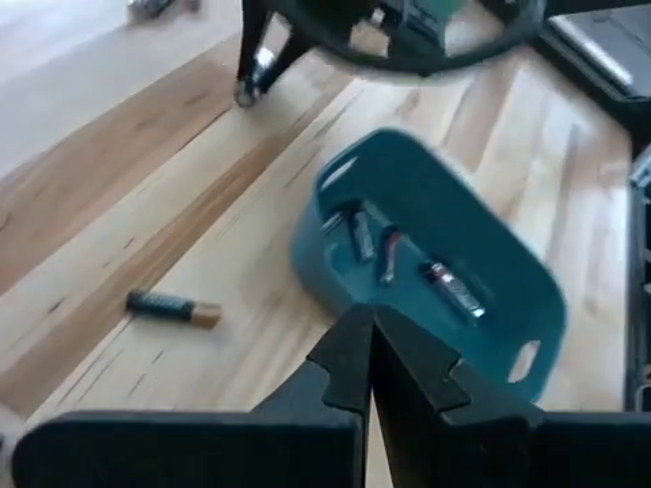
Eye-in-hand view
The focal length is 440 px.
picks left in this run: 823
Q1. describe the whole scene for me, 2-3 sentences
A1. A teal bin with handle cutouts sits on a wood plank tabletop with several batteries inside it. One dark battery with a copper-coloured end lies on the table to the left of the bin. Black gripper fingers fill the bottom edge, and another dark gripper at the top is by a small silver-ended item; the image is a bit blurry.

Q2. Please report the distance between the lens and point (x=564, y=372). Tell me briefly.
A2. The camera is 31.6 cm from point (x=564, y=372).

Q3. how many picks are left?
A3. 823 picks

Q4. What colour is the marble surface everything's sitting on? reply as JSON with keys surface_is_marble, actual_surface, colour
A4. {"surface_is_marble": false, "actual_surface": "wood planks", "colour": "light and mid brown"}

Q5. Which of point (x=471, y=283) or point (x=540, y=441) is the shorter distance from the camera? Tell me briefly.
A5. Point (x=540, y=441) is nearer.

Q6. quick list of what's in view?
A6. batteries, teal bin, wooden tabletop, black grippers

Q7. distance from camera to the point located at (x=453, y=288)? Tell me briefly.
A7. Around 28.7 cm.

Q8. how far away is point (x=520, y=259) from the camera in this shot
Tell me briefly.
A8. 26.6 cm.

